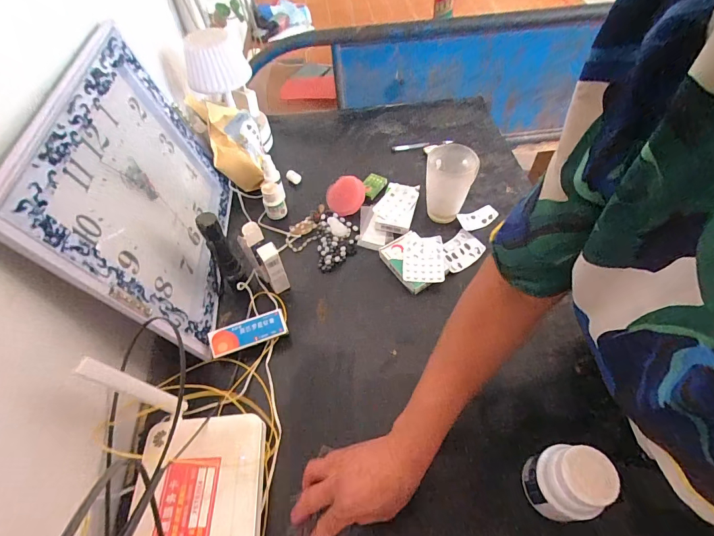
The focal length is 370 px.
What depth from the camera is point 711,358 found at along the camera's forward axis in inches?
7.73

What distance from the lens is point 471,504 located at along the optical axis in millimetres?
458

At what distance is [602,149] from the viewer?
0.699 ft

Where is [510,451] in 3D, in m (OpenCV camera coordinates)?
(0.197, 0.236, 0.476)

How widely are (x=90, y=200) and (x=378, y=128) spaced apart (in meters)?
0.623

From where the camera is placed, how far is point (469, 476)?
1.549 feet

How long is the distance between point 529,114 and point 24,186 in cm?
113.5

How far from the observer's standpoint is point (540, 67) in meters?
0.959

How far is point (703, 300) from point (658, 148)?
0.284 feet

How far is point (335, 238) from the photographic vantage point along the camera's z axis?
2.155 feet

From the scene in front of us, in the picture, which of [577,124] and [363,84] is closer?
[577,124]

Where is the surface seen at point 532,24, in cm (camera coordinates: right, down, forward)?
(41.4, -57.5, 87.1)

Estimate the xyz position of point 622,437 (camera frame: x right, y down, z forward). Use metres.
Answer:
(0.320, 0.204, 0.446)

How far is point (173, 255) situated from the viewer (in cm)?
54.9

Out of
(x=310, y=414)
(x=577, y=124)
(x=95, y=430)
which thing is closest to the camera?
(x=577, y=124)

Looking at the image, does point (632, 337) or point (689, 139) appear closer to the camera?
point (689, 139)

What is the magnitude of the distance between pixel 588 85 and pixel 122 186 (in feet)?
1.681

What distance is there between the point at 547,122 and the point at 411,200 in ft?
2.283

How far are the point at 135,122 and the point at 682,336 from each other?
656 millimetres

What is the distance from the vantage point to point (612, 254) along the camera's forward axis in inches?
9.47

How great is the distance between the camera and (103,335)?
1.464ft

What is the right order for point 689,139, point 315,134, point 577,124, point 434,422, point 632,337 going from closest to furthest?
point 689,139
point 577,124
point 632,337
point 434,422
point 315,134

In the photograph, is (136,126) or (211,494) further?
(136,126)
